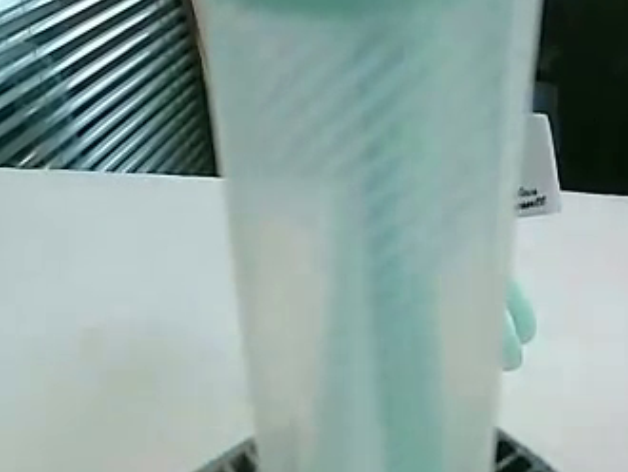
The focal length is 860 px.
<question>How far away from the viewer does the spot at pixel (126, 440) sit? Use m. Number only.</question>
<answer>0.31</answer>
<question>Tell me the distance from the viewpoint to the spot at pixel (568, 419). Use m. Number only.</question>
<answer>0.30</answer>
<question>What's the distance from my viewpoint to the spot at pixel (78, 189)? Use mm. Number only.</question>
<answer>501</answer>
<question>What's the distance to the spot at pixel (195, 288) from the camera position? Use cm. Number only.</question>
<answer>39</answer>
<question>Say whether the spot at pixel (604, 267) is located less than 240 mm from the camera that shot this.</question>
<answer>no</answer>
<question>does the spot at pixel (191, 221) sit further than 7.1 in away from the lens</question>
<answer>yes</answer>
